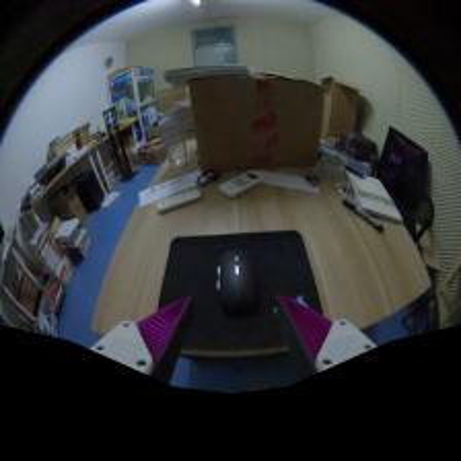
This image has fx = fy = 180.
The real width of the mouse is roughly five centimetres.
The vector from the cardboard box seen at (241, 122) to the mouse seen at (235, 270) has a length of forty centimetres.
